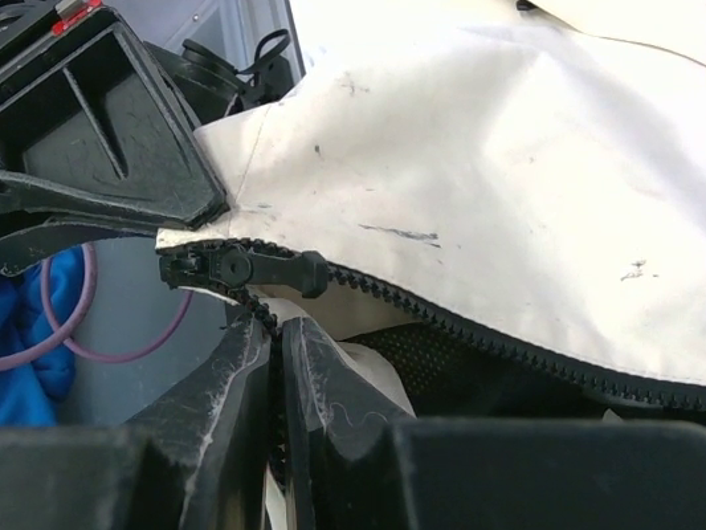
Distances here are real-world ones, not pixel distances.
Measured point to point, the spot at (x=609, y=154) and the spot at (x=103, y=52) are 18 cm apart.
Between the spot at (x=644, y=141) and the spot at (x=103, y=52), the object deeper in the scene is the spot at (x=644, y=141).
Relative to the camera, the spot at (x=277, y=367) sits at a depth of 12 cm.
